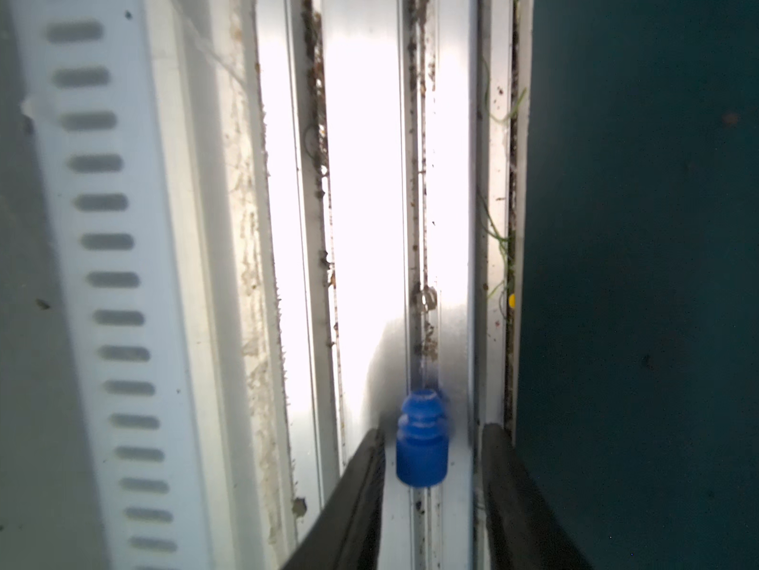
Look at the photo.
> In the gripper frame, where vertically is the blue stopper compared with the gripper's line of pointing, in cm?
up by 1.4
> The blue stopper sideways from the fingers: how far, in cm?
left by 0.2
